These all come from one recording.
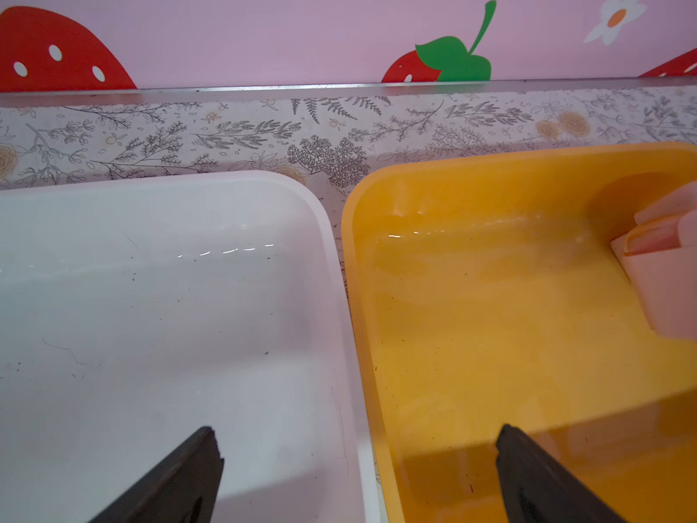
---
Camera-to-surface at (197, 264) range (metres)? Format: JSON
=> {"value_m": 0.251}
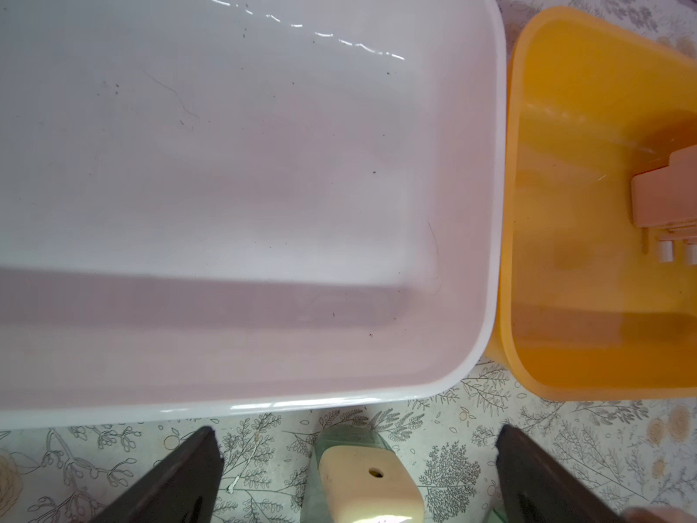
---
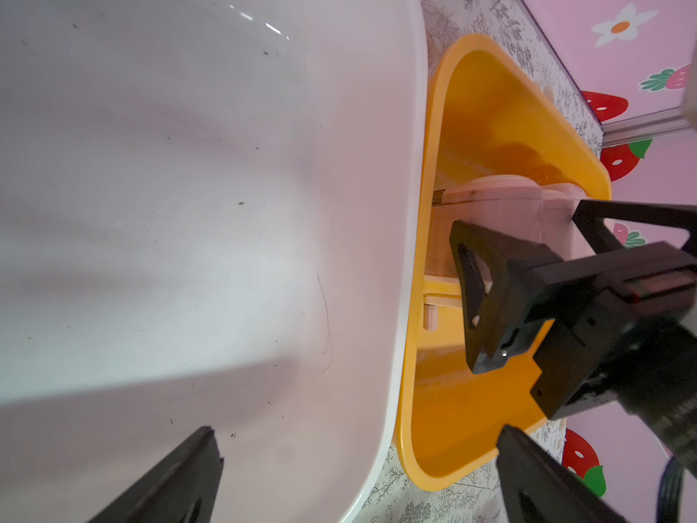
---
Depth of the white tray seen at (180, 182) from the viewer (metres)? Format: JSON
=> {"value_m": 0.143}
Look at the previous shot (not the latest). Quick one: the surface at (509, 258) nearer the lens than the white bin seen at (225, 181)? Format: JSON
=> {"value": true}
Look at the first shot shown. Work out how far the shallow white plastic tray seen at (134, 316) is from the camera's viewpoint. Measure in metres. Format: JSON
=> {"value_m": 0.233}
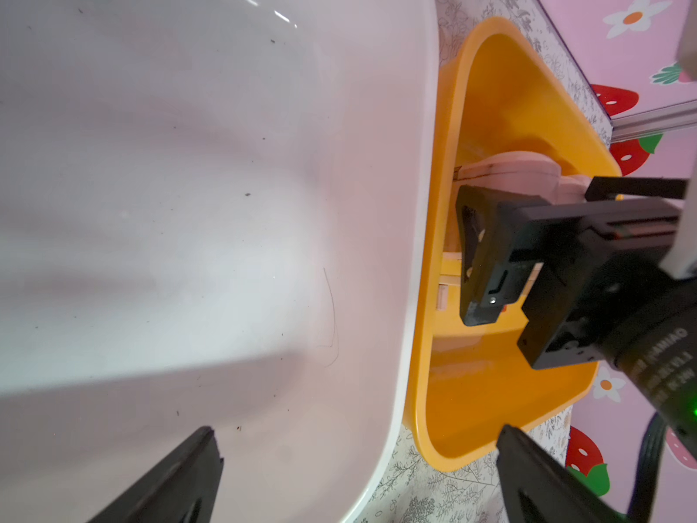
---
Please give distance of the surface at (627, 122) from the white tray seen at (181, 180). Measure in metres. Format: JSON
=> {"value_m": 0.773}
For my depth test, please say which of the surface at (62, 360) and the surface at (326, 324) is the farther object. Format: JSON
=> {"value": "surface at (326, 324)"}
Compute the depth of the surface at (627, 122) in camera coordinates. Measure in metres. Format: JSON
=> {"value_m": 0.548}
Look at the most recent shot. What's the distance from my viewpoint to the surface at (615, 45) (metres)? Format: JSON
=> {"value_m": 0.396}
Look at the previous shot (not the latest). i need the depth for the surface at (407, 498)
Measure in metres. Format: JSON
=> {"value_m": 0.257}
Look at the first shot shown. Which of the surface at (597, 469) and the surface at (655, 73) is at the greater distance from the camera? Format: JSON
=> {"value": "surface at (655, 73)"}
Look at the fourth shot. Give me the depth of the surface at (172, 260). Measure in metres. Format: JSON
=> {"value_m": 0.140}
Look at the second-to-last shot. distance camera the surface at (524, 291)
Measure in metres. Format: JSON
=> {"value_m": 0.115}
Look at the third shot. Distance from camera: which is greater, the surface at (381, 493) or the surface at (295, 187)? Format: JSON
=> {"value": "surface at (381, 493)"}
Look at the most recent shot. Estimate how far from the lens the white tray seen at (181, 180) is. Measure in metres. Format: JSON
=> {"value_m": 0.140}
